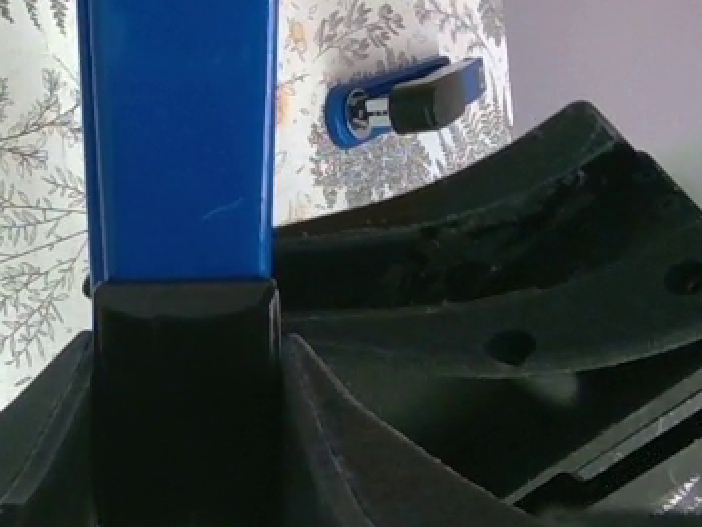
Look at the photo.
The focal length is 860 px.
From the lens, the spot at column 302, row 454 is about 0.105 meters away.
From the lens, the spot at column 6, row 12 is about 0.304 meters away.
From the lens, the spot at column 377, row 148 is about 0.542 meters away.
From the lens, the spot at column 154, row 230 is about 0.112 meters away.
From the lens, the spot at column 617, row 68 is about 0.725 meters away.
